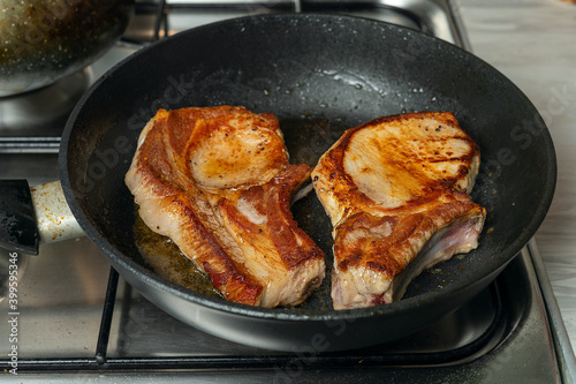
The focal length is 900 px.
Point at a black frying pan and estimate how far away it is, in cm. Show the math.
Position in the image: (312, 118)
Endpoints: (63, 142), (554, 170)
Size in the image = √((554 − 63)² + (170 − 142)²) = 492 px
True size ≈ 32.1 cm
Depth = focal length × true size / size in the image = 900 × 32.1 / 492 = 58.7 cm
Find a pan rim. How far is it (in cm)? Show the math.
Position in the image: (273, 310)
Endpoints: (66, 196), (550, 203)
Size in the image = √((550 − 66)² + (203 − 196)²) = 484 px
True size ≈ 24.0 cm
Depth = focal length × true size / size in the image = 900 × 24.0 / 484 = 44.6 cm
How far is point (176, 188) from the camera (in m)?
0.54
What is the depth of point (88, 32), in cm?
60.1
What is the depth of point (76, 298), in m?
0.54
